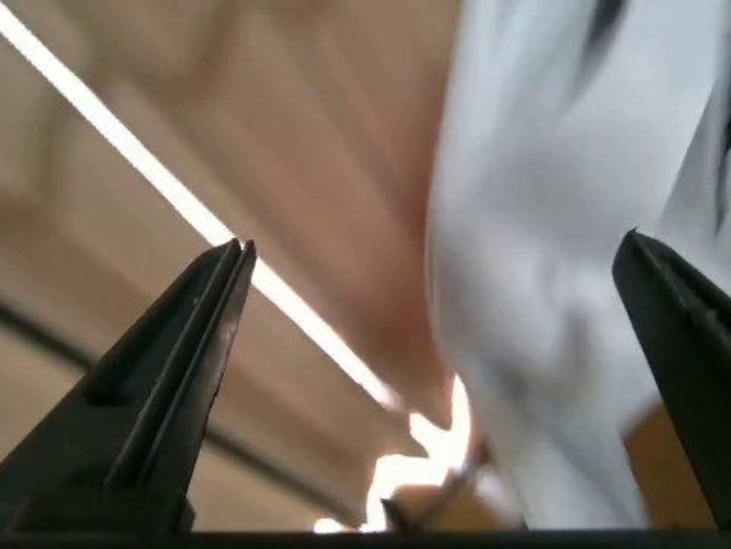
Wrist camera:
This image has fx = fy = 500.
Work out how far pixel (375, 467) is from the camera's viewpoint.
Answer: 113.0 cm.
Tell me the distance from the viewpoint to pixel (383, 105).
Answer: Roughly 73.0 cm.
Distance of pixel (133, 279) relative to pixel (15, 185)?
Answer: They're about 16.4 cm apart.
Which one is deeper in the image, pixel (465, 458) or pixel (133, 279)?
Answer: Pixel (465, 458) is further away.
Please determine how far apart pixel (383, 105) and pixel (375, 467) are.
Answer: My estimate is 79.1 cm.
